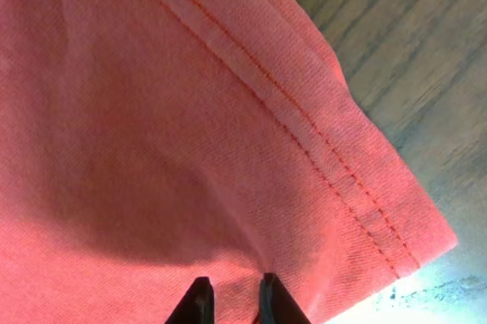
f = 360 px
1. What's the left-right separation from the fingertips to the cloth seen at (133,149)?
27 mm left
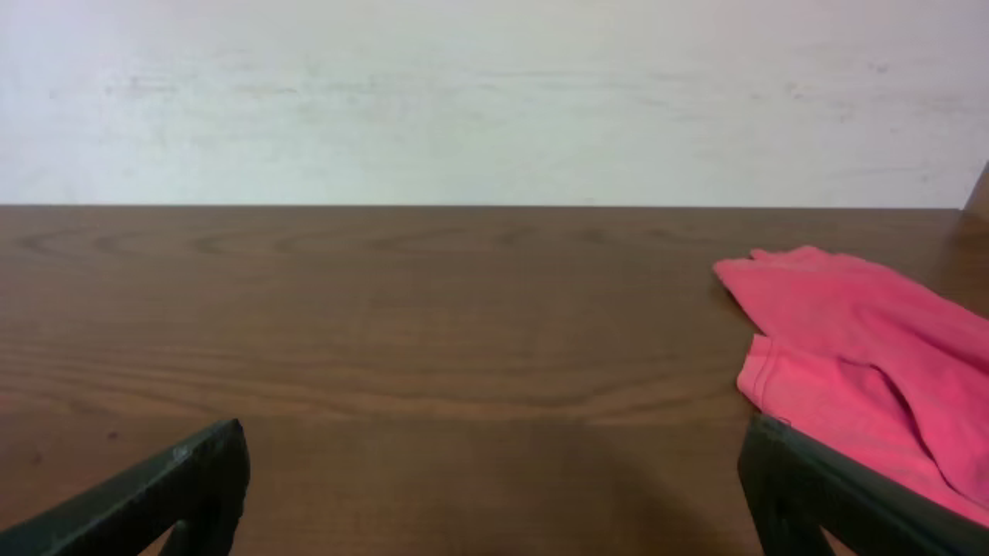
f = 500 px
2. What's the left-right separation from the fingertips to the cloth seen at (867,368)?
254 mm right
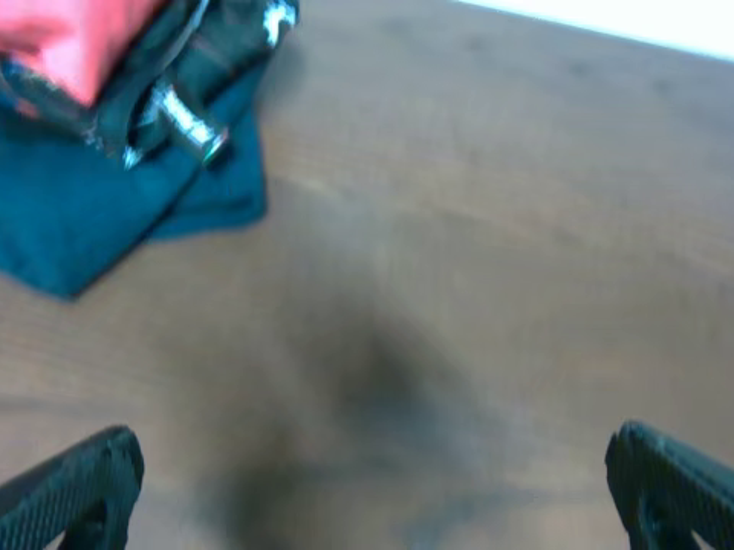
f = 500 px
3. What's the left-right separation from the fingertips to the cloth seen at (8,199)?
187 mm left
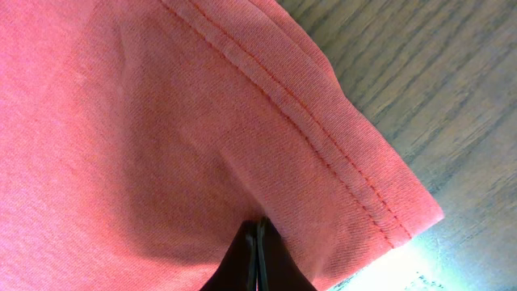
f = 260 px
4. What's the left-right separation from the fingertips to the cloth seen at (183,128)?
26 mm left
